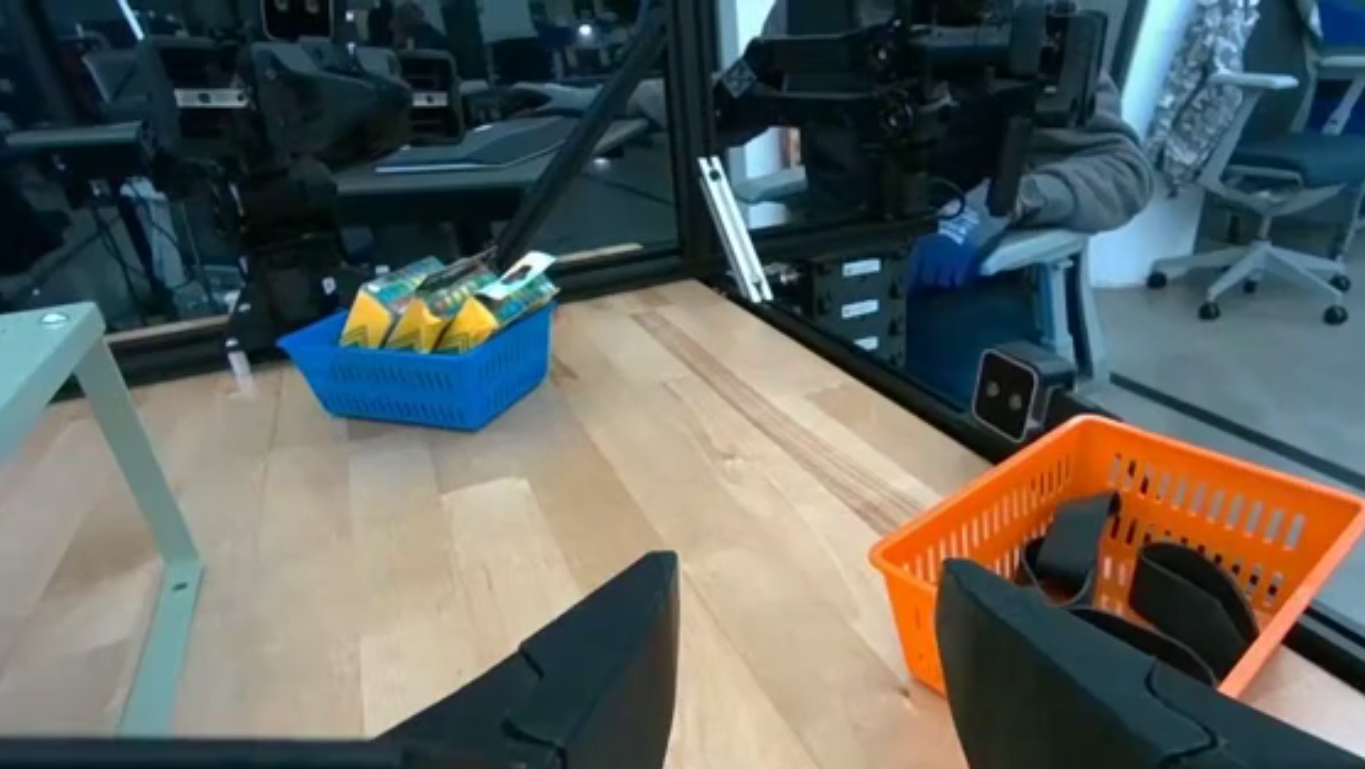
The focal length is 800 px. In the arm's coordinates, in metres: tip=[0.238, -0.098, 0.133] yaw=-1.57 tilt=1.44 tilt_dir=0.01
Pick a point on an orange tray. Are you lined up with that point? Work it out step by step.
Orange tray: at (1275, 526)
Spot straight below the gripper: below the image
Error right in the image ≈ 0.207 m
Error up in the image ≈ 0.186 m
Image right, in the arm's axes = (cos(yaw), sin(yaw)) = (cos(-1.57), sin(-1.57)) = (0.001, -1.000)
Image up, in the arm's axes = (-sin(yaw), cos(yaw)) = (1.000, 0.001)
Move = error right × image right + error up × image up = 0.207 × (0.001, -1.000) + 0.186 × (1.000, 0.001) = (0.186, -0.207) m
Target = tip + move = (0.238, -0.098) + (0.186, -0.207) = (0.424, -0.305) m
Distance to move = √(0.186² + (-0.207)²) = 0.278 m
Lined up (within 0.02 m)? 0.278 ≥ 0.02, so no
